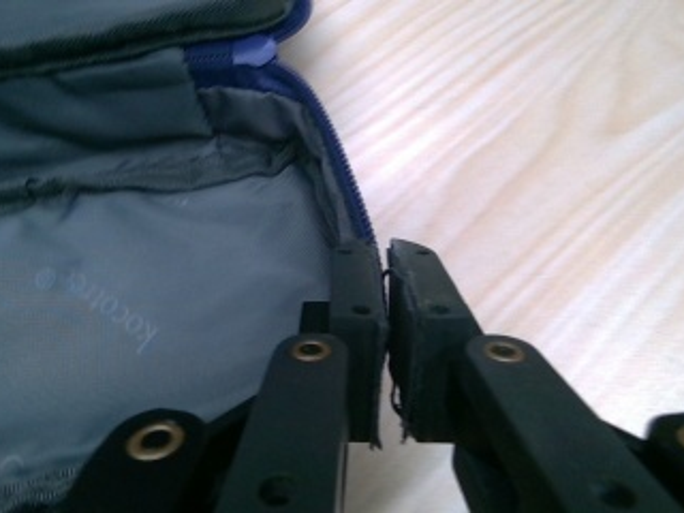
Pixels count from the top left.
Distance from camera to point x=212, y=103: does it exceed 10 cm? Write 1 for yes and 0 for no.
1
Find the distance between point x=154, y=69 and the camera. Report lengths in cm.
14.4 cm.
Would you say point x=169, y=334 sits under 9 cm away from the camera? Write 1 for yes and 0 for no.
0
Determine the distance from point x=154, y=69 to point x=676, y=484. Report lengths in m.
0.158 m.
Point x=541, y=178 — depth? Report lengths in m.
0.169 m.
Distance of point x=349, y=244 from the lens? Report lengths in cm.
11.5 cm.
